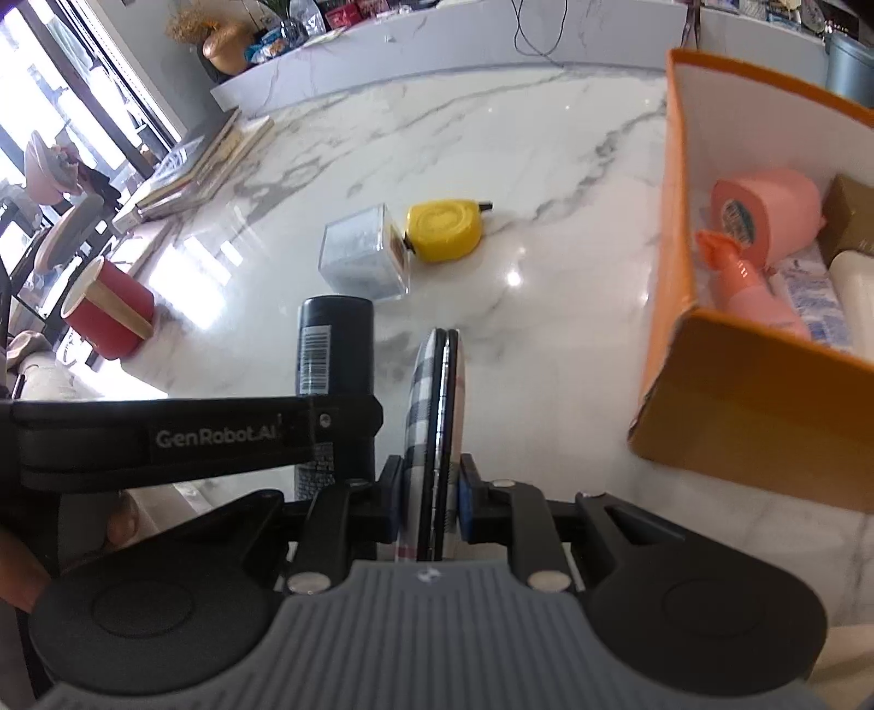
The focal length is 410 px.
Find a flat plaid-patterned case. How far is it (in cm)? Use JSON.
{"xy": [435, 415], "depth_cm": 12.6}
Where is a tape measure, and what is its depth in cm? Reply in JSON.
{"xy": [446, 230], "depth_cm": 25.9}
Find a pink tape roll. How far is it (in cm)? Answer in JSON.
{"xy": [765, 213], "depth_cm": 15.6}
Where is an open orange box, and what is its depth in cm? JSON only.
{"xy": [738, 394], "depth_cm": 9.6}
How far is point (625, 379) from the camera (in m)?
0.20
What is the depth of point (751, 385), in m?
0.09
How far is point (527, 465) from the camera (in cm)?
19.0
